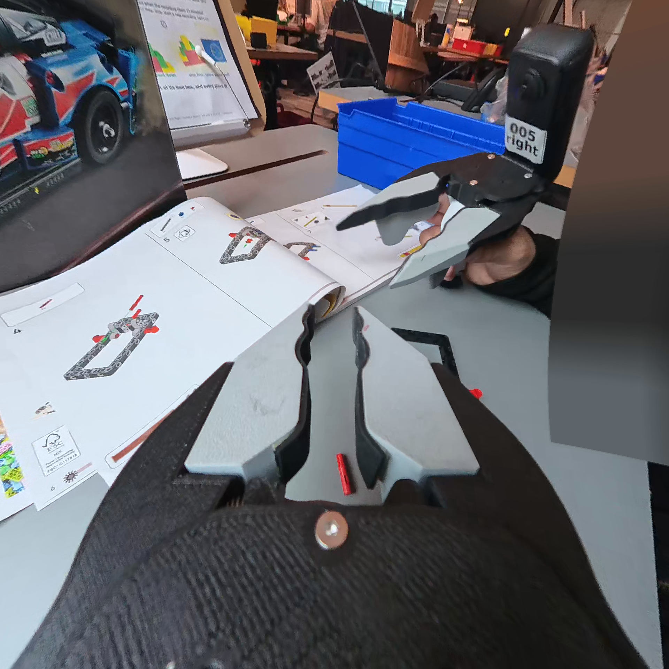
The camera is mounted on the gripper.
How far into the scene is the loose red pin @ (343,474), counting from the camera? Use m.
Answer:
0.173 metres.
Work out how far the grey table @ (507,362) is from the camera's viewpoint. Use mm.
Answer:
261 millimetres.
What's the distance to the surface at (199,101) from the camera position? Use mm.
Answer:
370 millimetres.
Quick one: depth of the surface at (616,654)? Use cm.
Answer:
4.1 centimetres.
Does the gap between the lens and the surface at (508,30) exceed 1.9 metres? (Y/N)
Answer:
Y.
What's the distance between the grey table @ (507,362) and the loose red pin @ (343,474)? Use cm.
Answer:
18.8 centimetres.
